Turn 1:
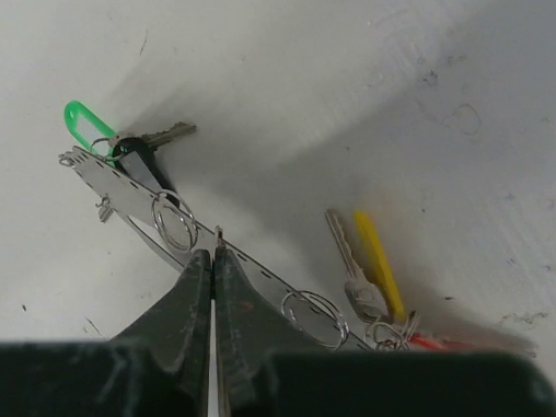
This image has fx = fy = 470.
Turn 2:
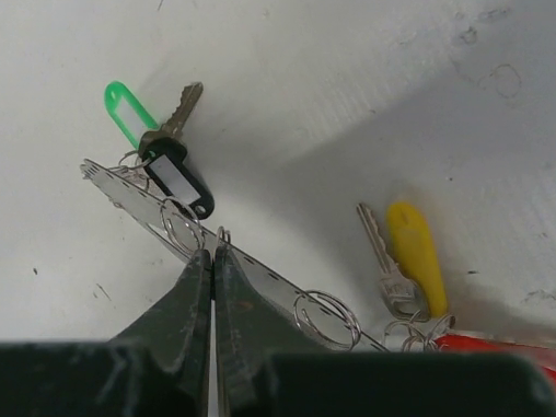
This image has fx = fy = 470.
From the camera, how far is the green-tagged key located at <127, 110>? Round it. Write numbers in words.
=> ten inches
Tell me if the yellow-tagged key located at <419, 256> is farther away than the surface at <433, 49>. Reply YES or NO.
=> YES
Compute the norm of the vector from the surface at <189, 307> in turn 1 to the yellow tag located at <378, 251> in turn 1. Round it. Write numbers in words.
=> five inches
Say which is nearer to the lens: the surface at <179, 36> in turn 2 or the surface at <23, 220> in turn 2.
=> the surface at <179, 36> in turn 2
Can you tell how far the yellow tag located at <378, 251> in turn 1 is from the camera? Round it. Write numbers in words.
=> eight inches
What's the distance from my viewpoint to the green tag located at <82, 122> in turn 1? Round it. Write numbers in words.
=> ten inches
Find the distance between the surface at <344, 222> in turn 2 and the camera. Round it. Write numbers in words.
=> eight inches
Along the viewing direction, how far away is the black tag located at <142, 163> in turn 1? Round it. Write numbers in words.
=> nine inches
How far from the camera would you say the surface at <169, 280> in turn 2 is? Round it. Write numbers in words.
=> twelve inches
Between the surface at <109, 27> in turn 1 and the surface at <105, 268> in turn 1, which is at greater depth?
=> the surface at <105, 268> in turn 1
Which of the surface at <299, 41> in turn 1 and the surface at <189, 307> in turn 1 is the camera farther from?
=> the surface at <299, 41> in turn 1
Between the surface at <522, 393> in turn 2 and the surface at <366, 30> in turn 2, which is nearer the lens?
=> the surface at <522, 393> in turn 2
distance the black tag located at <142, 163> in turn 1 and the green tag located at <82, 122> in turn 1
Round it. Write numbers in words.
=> two inches
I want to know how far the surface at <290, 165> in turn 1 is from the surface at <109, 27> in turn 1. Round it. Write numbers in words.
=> five inches
